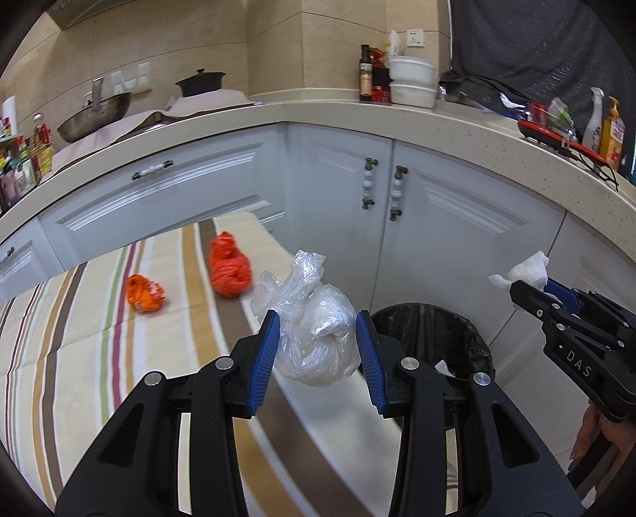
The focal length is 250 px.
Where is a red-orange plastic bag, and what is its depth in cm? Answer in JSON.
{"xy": [230, 271], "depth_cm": 24.3}
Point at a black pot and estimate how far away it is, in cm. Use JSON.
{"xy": [206, 81], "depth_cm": 63.8}
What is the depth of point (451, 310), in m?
0.463
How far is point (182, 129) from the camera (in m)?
0.487
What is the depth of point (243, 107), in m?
0.555
